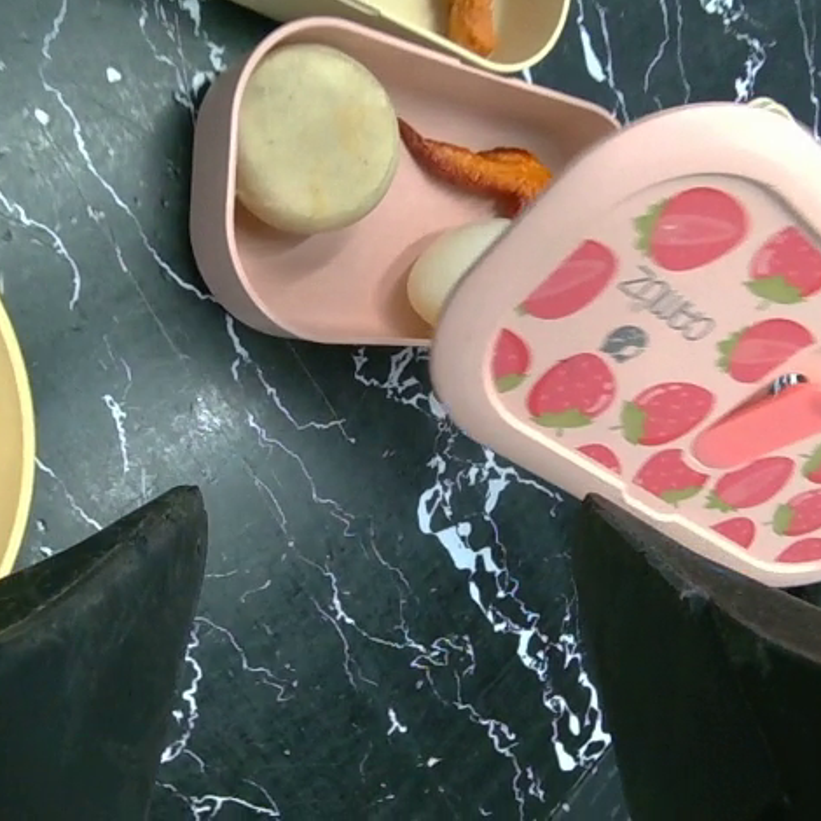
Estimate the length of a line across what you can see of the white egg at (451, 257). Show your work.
Actual span: about 4.1 cm
Endpoints: (414, 308), (479, 221)
Span in pixels = sqrt((479 - 414)^2 + (308 - 221)^2) = 109 px
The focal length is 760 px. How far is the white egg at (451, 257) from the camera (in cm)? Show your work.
Depth = focal length * actual span / span in pixels = 760 * 4.1 / 109 = 28.6 cm
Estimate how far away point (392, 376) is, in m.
0.315
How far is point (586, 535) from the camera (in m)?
0.136
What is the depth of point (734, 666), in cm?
7.7
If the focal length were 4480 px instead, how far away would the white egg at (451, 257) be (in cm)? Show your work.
Depth = focal length * actual span / span in pixels = 4480 * 4.1 / 109 = 168.5 cm
